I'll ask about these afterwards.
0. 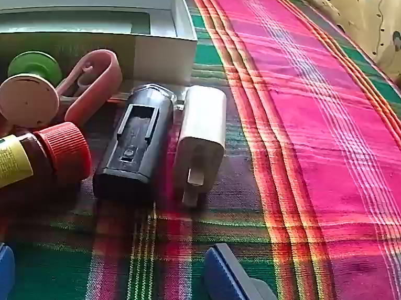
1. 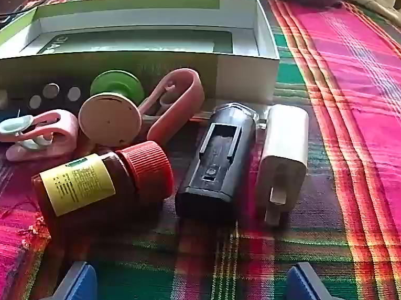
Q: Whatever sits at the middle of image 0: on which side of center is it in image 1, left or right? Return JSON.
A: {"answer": "right"}
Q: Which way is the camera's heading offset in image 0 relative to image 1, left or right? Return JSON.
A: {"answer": "right"}
